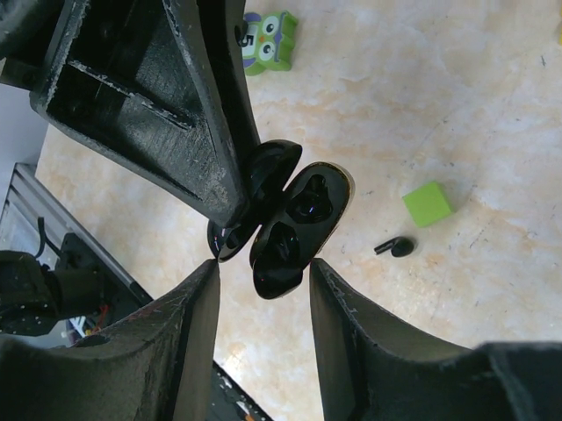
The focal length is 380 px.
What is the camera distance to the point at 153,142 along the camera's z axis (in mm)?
135

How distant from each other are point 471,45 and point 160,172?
0.250 meters

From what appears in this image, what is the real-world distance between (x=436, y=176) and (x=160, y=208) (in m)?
0.307

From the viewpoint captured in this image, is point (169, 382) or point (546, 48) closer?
point (169, 382)

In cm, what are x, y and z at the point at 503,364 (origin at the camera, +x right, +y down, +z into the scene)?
(1.9, 1.3, 3.3)

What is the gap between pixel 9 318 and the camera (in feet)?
1.231

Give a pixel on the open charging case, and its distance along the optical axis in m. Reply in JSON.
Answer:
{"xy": [292, 228], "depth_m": 0.145}

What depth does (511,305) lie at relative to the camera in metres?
0.257

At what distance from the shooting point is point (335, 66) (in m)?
0.330

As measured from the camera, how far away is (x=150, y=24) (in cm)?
12.9

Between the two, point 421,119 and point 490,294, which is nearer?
point 490,294

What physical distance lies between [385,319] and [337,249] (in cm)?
23.9

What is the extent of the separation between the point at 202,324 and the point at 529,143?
252mm

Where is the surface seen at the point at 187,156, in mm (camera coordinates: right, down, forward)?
(-33, -19, 132)

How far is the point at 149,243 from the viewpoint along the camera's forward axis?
17.95 inches

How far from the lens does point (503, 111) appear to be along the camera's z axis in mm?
262

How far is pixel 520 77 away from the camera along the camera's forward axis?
25.7 cm

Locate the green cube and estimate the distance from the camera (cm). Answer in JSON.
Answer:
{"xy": [428, 203], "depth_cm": 26.4}

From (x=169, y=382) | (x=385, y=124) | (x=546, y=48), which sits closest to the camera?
(x=169, y=382)
